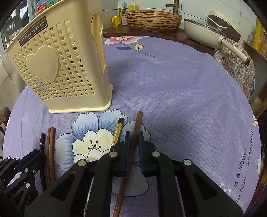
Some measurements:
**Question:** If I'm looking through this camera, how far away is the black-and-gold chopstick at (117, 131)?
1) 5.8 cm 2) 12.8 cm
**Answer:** 2) 12.8 cm

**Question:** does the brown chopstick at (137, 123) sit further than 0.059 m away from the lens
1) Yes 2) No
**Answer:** 1) Yes

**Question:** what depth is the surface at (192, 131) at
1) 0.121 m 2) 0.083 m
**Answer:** 1) 0.121 m

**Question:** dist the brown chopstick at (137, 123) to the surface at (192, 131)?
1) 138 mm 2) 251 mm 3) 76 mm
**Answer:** 3) 76 mm

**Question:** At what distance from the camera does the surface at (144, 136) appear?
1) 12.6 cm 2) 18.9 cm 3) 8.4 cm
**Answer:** 1) 12.6 cm

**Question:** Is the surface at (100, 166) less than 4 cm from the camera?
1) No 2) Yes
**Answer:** 1) No

